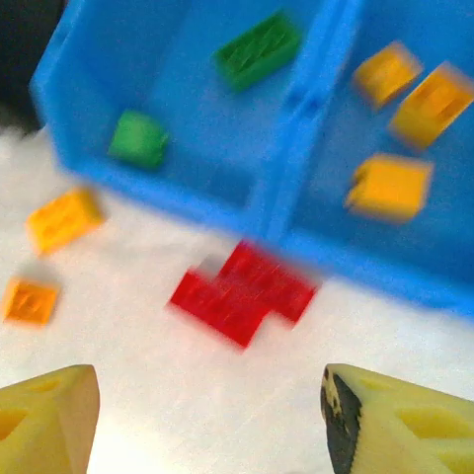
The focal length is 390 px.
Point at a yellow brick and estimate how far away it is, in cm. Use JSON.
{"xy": [381, 78], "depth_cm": 27.9}
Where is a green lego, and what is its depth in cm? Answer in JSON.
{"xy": [270, 44], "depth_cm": 29.8}
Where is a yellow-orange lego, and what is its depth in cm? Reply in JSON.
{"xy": [440, 98], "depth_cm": 25.2}
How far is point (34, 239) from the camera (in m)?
0.309
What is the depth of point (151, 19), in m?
0.303
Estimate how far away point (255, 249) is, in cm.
27.3
